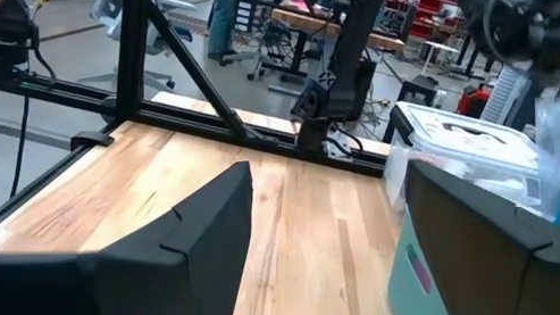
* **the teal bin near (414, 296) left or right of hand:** right
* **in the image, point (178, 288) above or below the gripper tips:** below
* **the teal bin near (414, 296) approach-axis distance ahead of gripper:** 19.5 cm
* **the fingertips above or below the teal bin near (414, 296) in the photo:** above
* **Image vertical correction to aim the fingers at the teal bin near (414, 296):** down
